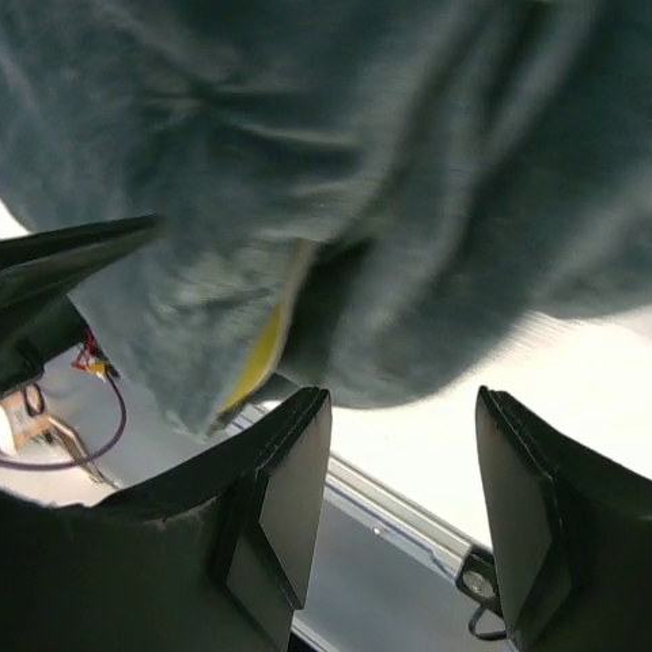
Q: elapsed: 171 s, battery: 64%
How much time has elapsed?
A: 171 seconds have elapsed.
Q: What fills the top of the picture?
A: Dark grey-green fabric
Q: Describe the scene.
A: A rumpled dark grey-green cloth with a yellow patch showing at one edge fills the top of the view, above a white surface. Dark gripper fingers reach in from the bottom, and another dark pointed part enters from the left. A metal rail and some cables are visible below and to the side.
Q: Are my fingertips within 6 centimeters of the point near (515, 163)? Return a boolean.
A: False
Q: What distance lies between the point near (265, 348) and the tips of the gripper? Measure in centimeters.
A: 12.3
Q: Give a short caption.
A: Robot gripper near a rumpled dark cloth
